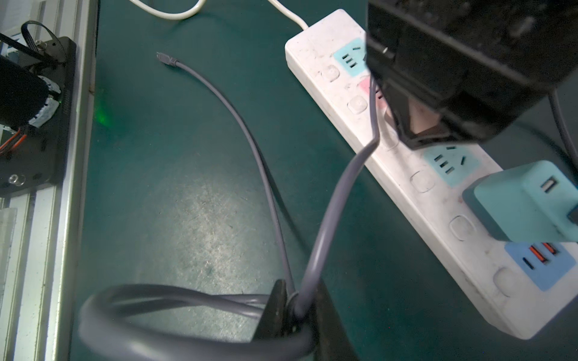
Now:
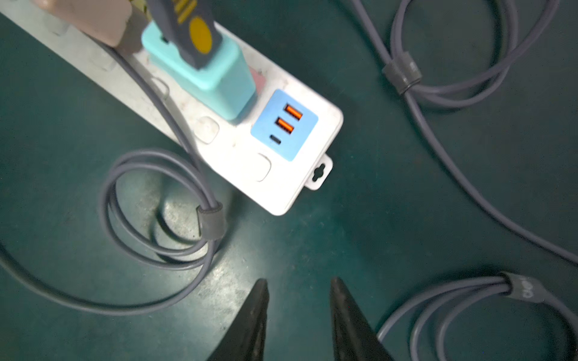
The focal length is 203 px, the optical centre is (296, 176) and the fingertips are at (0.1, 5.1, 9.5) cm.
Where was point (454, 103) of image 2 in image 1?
out of view
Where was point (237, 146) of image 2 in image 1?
[490, 254]
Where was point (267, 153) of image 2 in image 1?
[518, 272]
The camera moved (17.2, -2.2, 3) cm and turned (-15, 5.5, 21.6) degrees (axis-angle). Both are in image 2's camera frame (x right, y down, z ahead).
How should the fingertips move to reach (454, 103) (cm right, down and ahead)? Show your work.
In image 1: out of view, so can't triangulate
Depth by eye ≈ 15.2 cm
Right of the camera ≈ 11.8 cm
Down from the camera ≈ -5.1 cm
Offset = (right, down, depth) − fingertips = (11.8, -5.1, 15.2) − (0.1, 5.1, 9.5) = (11.7, -10.2, 5.7) cm
Between the fingers? no
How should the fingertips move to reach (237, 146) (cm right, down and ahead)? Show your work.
In image 1: (490, 254)
Lens distortion: small
Without the rotation = (490, 254) rotated by (15, -5.5, -21.6) degrees = (457, 130)
Parallax in x = 457 − 237 = 220 px
Pixels from centre = 457 − 296 = 161 px
Depth = (focal length × move right − pixels from centre × move ahead) ÷ parallax = (203 × 17.2 − 161 × 3) ÷ 220 = (3491.6 − 483) ÷ 220 = 3008.6 ÷ 220 = 13.7 cm
Right of the camera = (x − centre x) × depth ÷ focal length = (237 − 296) × 13.7 ÷ 203 = -4.0 cm
Down from the camera = (y − centre y) × depth ÷ focal length = (146 − 176) × 13.7 ÷ 203 = -2.0 cm
Offset = (right, down, depth) − fingertips = (-4.0, -2.0, 13.7) − (0.1, 5.1, 9.5) = (-4.1, -7.1, 4.2) cm
Between the fingers? no
